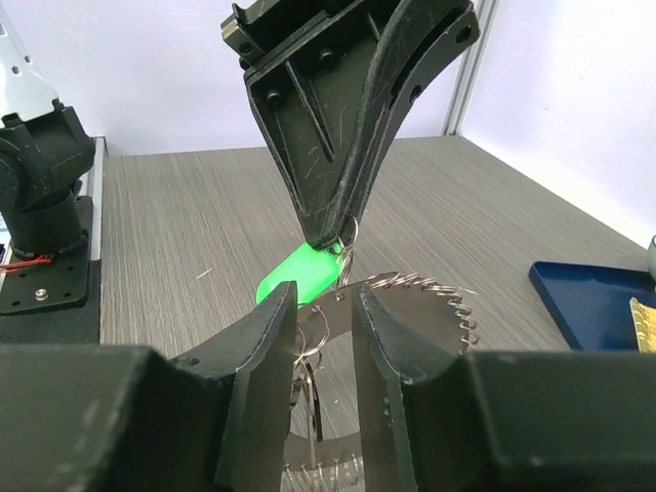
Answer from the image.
Compute the norm of the vector from the point at (445, 263) to the blue tray at pixel (587, 297). In inches, please. Tell me briefly.
Somewhere around 6.6 inches.
What's the distance from my viewpoint to the blue tray at pixel (587, 297) in inches? Tell me briefly.
18.3 inches or so.
What depth does the camera see the point at (40, 278) at in inches? Tell me briefly.
15.2 inches.
